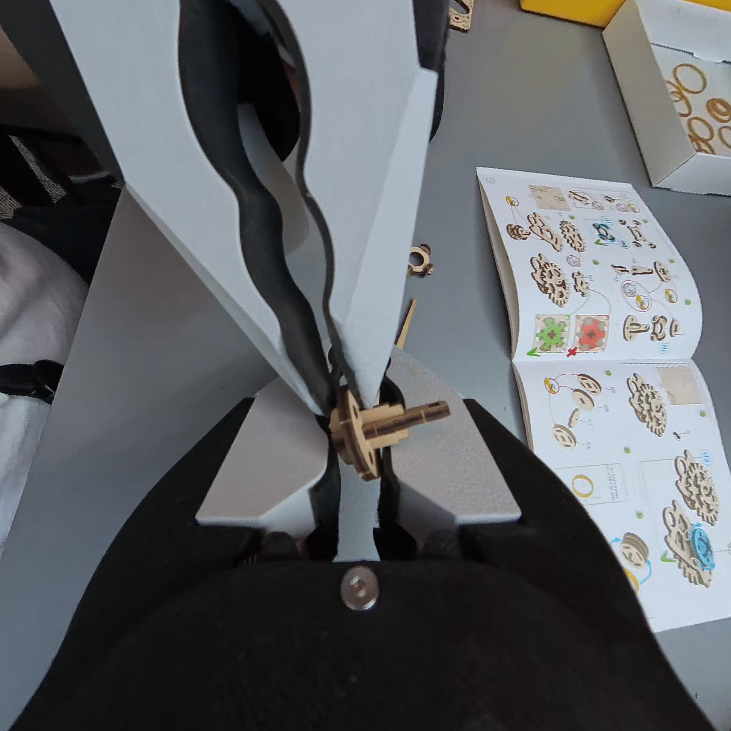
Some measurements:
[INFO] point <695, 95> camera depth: 32 cm.
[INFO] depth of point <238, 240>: 6 cm.
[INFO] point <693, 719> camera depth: 4 cm.
